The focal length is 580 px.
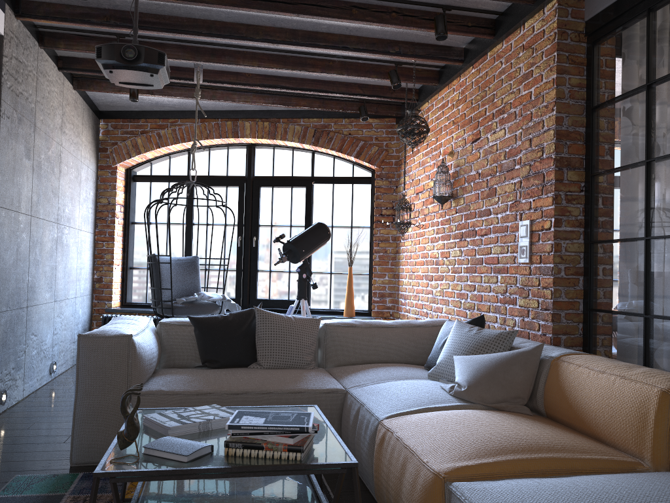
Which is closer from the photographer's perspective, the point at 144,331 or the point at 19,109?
the point at 144,331

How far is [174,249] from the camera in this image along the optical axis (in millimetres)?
43126

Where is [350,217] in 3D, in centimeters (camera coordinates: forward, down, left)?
(4427, -286, -117)

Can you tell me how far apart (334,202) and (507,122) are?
1603 inches

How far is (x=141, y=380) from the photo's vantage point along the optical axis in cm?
299

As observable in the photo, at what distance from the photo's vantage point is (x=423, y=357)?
3890mm

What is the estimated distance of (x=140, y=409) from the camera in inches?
92.6

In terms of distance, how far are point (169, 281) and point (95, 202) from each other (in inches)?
84.2

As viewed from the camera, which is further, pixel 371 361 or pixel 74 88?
pixel 74 88

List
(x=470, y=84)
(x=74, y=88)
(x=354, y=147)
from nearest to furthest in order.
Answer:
(x=470, y=84) → (x=74, y=88) → (x=354, y=147)

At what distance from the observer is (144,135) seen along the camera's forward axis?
6425mm

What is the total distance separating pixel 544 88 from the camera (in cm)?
339

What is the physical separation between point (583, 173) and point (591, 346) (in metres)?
0.97

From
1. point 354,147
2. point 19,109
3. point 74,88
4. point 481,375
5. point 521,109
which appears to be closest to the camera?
point 481,375

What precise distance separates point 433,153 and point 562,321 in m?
2.33

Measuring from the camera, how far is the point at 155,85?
3.79 metres

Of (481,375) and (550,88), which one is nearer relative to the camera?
(481,375)

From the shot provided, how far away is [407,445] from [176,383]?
4.73ft

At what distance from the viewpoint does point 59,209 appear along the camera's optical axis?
5.03 meters

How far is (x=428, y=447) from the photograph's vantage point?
206 centimetres

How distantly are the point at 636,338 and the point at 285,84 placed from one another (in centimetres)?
360

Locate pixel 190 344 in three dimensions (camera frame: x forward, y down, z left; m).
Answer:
(3.61, 0.56, 0.90)

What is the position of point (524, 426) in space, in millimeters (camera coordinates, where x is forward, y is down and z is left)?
(2228, 655, -727)
